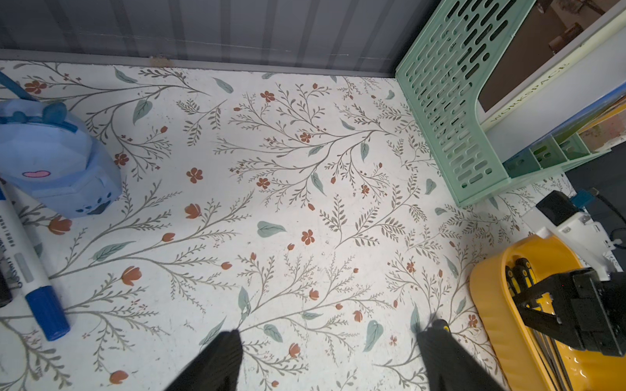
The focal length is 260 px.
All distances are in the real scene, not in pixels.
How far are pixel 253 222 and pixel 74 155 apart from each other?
15.0cm

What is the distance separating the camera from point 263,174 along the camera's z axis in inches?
12.37

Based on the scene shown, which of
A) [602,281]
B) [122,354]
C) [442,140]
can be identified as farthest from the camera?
[442,140]

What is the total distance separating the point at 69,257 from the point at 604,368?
0.610 metres

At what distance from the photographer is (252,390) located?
23.3 centimetres

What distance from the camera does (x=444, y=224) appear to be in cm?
36.6

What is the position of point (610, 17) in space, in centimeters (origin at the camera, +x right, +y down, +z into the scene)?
(26.3, -14.7, 21.2)

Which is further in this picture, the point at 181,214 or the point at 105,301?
the point at 181,214

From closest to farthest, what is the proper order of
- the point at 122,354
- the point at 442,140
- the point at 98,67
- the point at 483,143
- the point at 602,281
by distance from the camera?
1. the point at 122,354
2. the point at 602,281
3. the point at 98,67
4. the point at 483,143
5. the point at 442,140

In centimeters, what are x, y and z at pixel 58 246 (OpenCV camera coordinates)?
(-21.4, 4.0, 23.4)

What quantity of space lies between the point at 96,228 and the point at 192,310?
4.34 inches

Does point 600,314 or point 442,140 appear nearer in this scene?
point 600,314

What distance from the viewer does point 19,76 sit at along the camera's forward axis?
0.277 meters

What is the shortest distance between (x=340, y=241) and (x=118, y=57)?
0.330 meters

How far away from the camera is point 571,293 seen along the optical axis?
0.829 ft

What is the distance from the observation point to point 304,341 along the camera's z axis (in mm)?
259

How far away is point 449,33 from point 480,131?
0.137m

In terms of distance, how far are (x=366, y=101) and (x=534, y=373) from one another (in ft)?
1.247

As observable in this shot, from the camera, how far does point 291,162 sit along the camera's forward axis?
0.332 m

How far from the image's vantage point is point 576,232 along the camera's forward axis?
264 mm

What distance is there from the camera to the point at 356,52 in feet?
1.400

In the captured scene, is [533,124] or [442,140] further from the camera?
[442,140]

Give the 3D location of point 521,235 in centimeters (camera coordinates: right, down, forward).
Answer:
(34.0, 6.1, 40.2)
